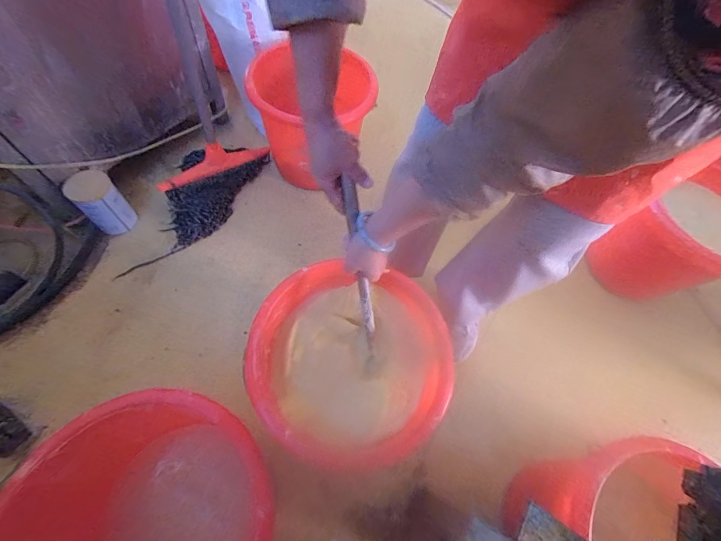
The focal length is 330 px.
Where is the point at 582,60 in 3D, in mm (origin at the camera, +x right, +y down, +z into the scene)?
(131, -124, 192)

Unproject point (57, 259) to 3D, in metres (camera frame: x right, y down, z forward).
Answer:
(-0.793, -0.027, 0.854)

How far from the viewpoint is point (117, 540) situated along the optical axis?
0.548 m

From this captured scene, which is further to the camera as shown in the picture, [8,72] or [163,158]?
[163,158]

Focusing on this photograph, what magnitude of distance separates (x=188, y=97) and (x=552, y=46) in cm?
104.7

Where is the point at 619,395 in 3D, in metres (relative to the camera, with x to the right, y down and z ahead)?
(0.704, 0.339, 0.889)

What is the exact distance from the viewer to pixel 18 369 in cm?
75.9

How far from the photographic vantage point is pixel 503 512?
27.02 inches

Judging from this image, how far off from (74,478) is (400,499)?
0.602m

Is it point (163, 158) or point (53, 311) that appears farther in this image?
point (163, 158)

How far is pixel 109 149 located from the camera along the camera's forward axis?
2.862 ft

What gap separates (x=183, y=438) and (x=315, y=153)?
0.600 meters

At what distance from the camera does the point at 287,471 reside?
0.677 meters

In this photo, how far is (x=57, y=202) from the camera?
35.16 inches

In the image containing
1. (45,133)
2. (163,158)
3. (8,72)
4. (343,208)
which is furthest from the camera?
(163,158)

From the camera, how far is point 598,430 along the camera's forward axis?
0.814m

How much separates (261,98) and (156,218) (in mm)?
483

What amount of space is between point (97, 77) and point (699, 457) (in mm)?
1396

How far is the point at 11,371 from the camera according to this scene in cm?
75.1

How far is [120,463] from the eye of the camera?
59.1cm

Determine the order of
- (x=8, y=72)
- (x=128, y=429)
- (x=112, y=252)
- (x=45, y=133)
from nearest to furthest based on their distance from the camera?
1. (x=128, y=429)
2. (x=8, y=72)
3. (x=45, y=133)
4. (x=112, y=252)

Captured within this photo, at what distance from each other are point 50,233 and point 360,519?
1089 millimetres

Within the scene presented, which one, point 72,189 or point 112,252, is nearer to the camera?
point 72,189
